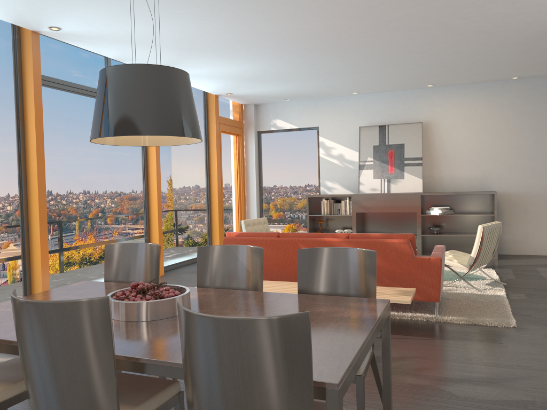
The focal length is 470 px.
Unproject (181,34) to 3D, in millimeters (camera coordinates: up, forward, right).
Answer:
(1934, 5519, -1067)

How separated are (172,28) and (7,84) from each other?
6.21 feet

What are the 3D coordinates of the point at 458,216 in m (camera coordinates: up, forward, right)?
(-0.29, 8.77, 3.42)

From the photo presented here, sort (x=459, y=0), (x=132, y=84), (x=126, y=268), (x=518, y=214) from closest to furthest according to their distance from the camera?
(x=132, y=84), (x=126, y=268), (x=459, y=0), (x=518, y=214)

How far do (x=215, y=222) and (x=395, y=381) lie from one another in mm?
6341

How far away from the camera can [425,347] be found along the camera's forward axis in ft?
12.7

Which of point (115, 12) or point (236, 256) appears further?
point (115, 12)

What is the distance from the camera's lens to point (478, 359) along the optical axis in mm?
3581

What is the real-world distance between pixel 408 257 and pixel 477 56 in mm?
3844

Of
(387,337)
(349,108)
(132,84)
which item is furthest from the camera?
(349,108)

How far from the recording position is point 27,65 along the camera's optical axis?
207 inches

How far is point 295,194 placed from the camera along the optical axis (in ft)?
33.4

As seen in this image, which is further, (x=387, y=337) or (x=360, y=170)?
(x=360, y=170)

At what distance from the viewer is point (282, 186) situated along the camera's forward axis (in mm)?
10266

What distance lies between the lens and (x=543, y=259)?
7956 mm

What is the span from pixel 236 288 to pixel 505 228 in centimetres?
708

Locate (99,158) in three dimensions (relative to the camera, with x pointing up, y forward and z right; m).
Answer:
(0.58, 6.45, -2.37)

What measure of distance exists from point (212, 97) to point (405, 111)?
3.74m

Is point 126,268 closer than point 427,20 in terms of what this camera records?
Yes

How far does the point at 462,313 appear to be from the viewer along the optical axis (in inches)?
187

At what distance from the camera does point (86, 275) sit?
621cm

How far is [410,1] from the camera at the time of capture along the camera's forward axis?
469 centimetres

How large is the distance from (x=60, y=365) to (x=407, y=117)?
27.9ft
